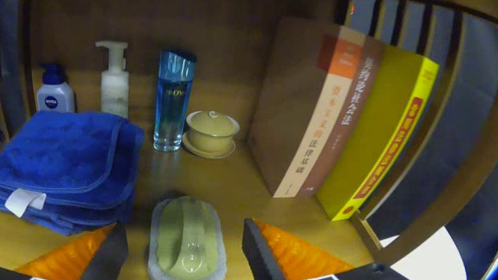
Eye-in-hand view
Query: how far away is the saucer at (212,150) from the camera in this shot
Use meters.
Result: The saucer at (212,150) sits about 0.394 meters away.
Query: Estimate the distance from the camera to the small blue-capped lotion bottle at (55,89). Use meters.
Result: I'd estimate 0.292 meters.
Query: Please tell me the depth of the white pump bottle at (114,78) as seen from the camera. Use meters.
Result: The white pump bottle at (114,78) sits about 0.321 meters away.
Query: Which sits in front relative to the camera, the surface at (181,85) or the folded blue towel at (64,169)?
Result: The folded blue towel at (64,169) is in front.
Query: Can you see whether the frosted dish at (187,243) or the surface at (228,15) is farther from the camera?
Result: The surface at (228,15) is deeper.
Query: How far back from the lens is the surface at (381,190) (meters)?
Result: It's 0.314 meters away.
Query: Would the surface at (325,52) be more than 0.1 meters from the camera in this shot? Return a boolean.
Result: True
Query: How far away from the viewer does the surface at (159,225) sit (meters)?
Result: Maybe 0.234 meters.
